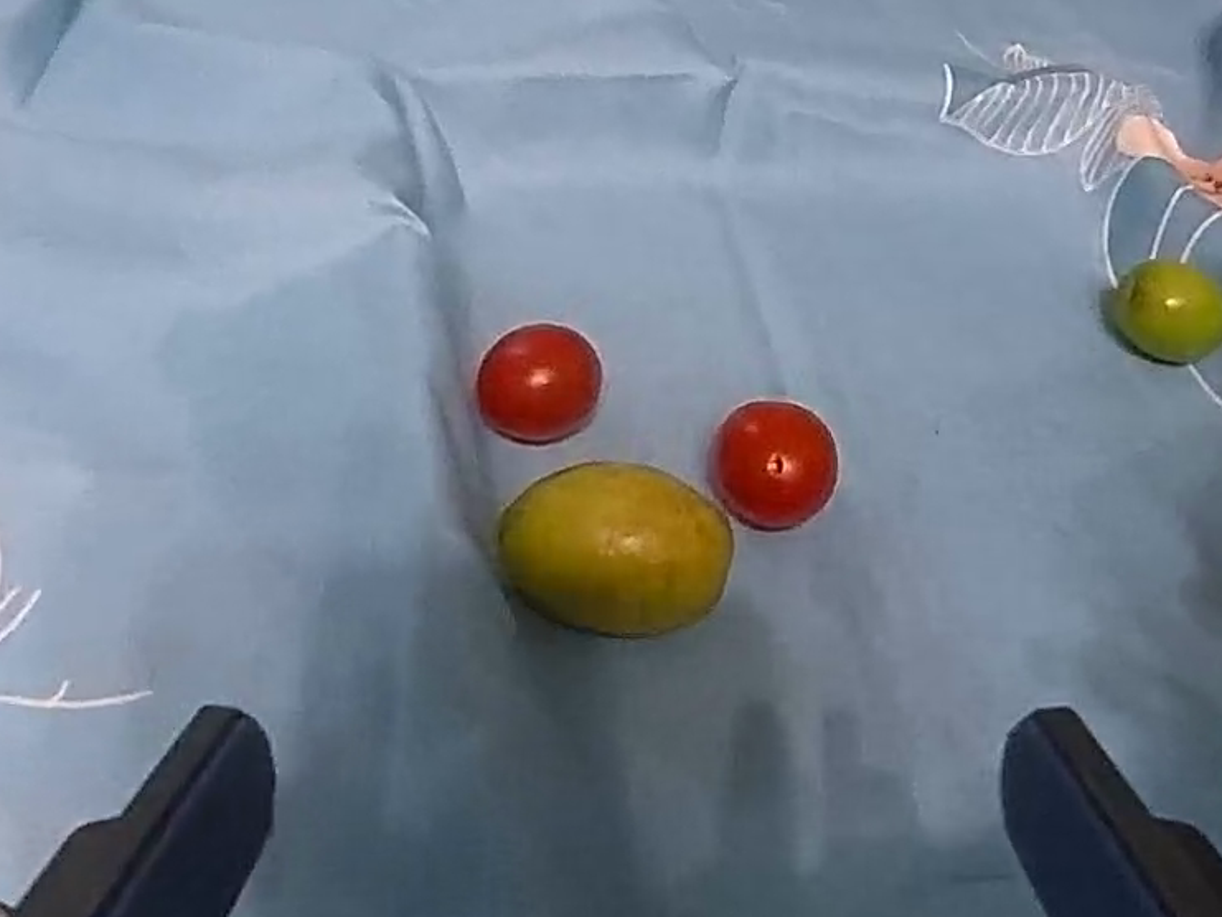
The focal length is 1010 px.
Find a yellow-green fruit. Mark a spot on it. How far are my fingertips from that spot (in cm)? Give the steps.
Where the fingertips would meet: at (649, 710), depth ≈ 13.1 cm
Yellow-green fruit: at (615, 548), depth ≈ 19.0 cm
Forward = object depth − fingertip depth = 19.0 − 13.1 = 5.9 cm
Right of the fingertips ≈ -0.6 cm
Down from the fingertips ≈ -1.6 cm
Straight-line distance = √(forward² + right² + down²) = √(5.9² + (-0.6)² + (-1.6)²) = 6.1 cm
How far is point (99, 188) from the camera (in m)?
0.23
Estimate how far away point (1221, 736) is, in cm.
21.4
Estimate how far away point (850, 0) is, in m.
0.42
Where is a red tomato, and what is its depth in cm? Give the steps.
Pixel: (772, 451)
Edge pixels: (774, 401), (774, 530)
Size in pixels = 530 − 401 = 129 px
True size ≈ 2.9 cm
Distance = focal length × true size ÷ size in pixels = 1010 × 2.9 ÷ 129 = 22.7 cm
